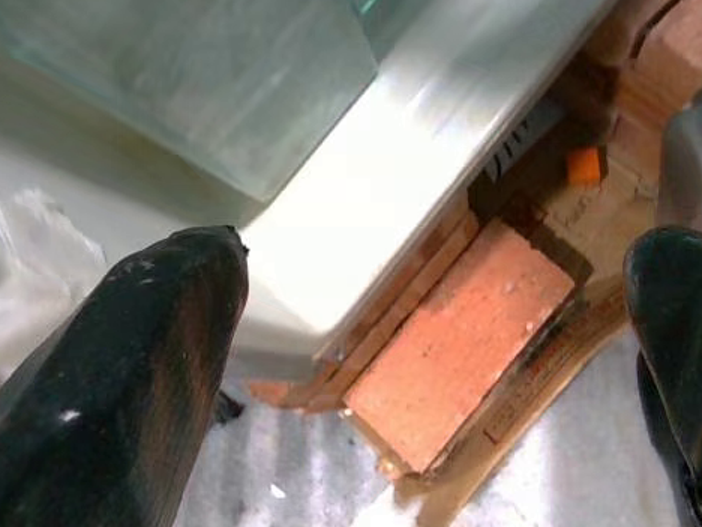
**In this image, which is closer: point [255, 189] or point [111, 367]? Answer in a sentence.**
Comparing point [255, 189] with point [111, 367], the nearer to the camera is point [111, 367].

**What distance is point [507, 281] from the camera at? In mm, please. Answer in a sentence.**
From where the picture was taken, point [507, 281] is about 526 millimetres away.

**Of the two, point [507, 514] and point [174, 77], which one is farther back? Answer in a sentence.**
Between point [174, 77] and point [507, 514], the one that lies farther from the camera is point [507, 514].

**how far away is point [84, 424] from the camera in this shot
In mm, please. Answer in a sentence.**
The distance from the camera to point [84, 424] is 60 millimetres.

**In three-dimensional space, how far apart are point [84, 424] and point [174, 77]? In mm, please. Answer in a sentence.**
Taking depth into account, point [84, 424] and point [174, 77] are 251 millimetres apart.

